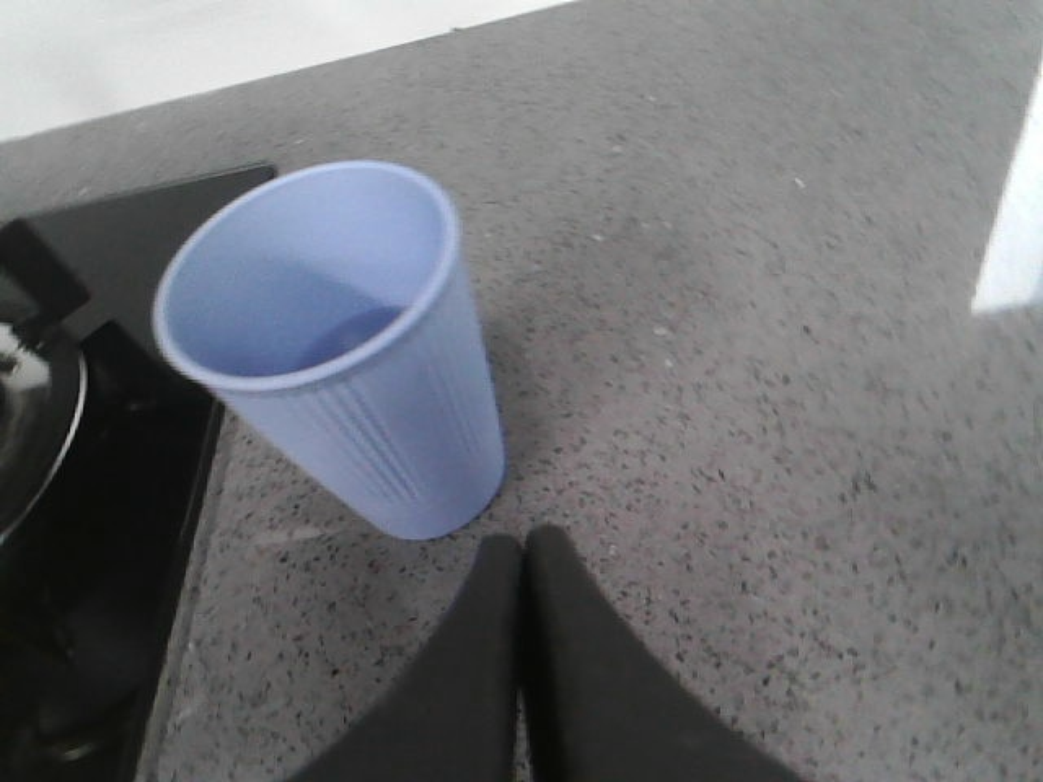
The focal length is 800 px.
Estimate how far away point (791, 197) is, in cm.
33.8
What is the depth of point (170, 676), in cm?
26.0
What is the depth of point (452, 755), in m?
0.061
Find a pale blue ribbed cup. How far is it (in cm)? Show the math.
Location: (316, 302)
Edges: (222, 209), (499, 429)
Size in pixels = √((499 − 222)² + (429 − 209)²) = 354 px
Real size ≈ 10.6 cm
Depth = focal length × real size / size in pixels = 800 × 10.6 / 354 = 24.0 cm
